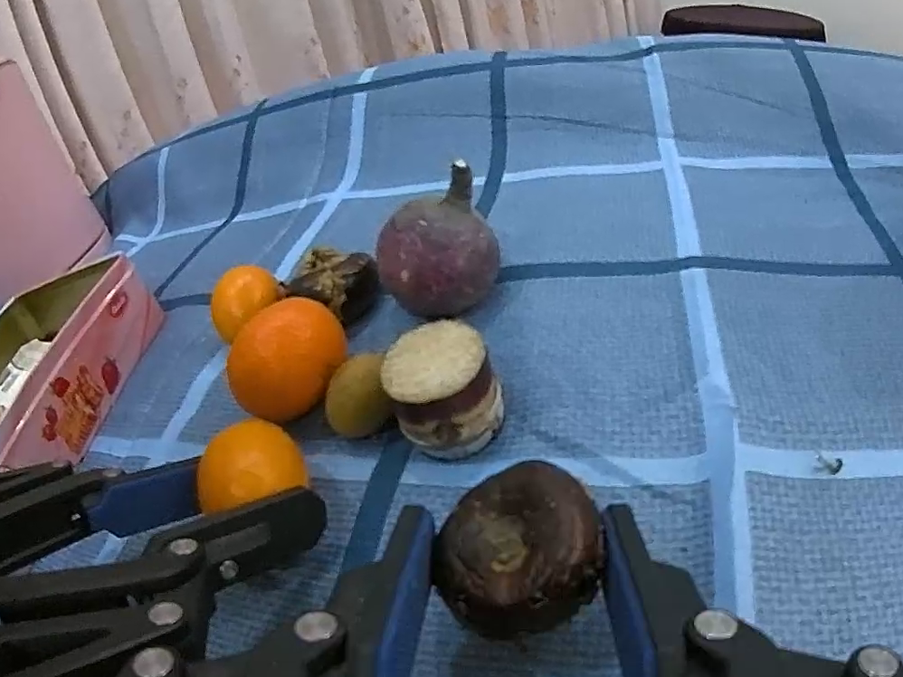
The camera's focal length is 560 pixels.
which is narrower irl: the purple fruit at <439, 254> or the dark wrinkled fruit at <519, 557>?

dark wrinkled fruit

The dark wrinkled fruit at <519, 557> is the goal; which way does the purple fruit at <439, 254> move relative to the camera: farther or closer?

closer

Vertical direction only, in the image: which way is the dark wrinkled fruit at <519, 557> from the purple fruit at <439, 254>, up or down?

down

